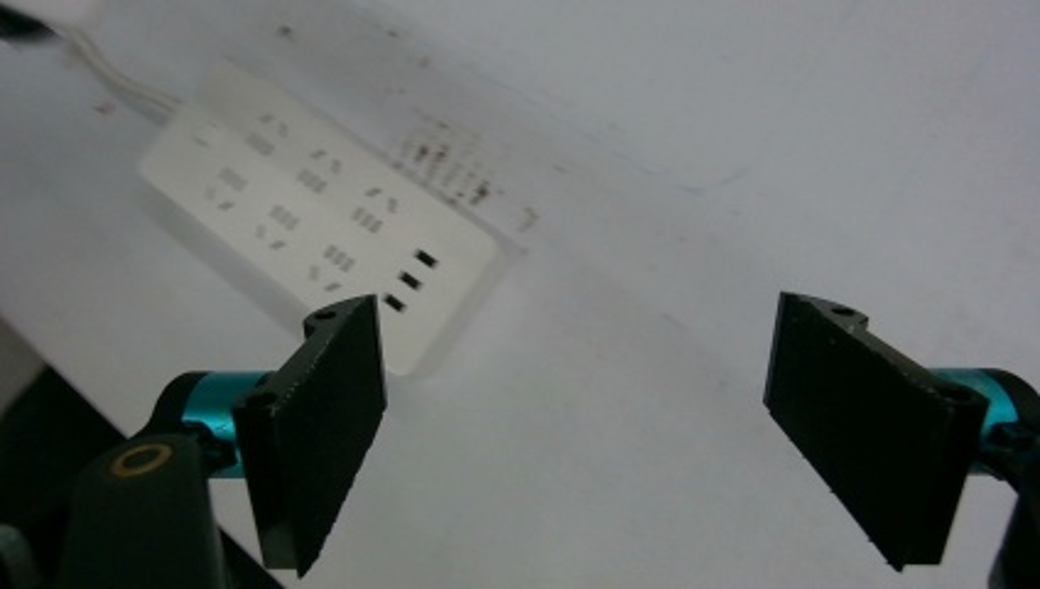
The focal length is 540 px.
Would a ruler show the power strip at (x=329, y=222) as wider than 7.3 in? Write 1 for yes and 0 for no.
0
Estimate how far from the lens the power strip at (x=329, y=222) is. Roughly is fine.
~11 in.
